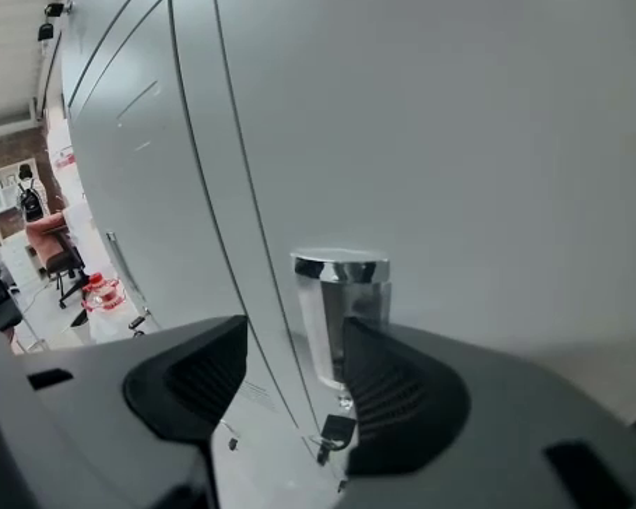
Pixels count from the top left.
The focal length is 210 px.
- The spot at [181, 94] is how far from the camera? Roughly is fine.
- 7 centimeters
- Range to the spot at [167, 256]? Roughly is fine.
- 14 centimeters
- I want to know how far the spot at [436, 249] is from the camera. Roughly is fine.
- 7 centimeters
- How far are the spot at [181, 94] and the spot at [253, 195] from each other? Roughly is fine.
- 6 centimeters
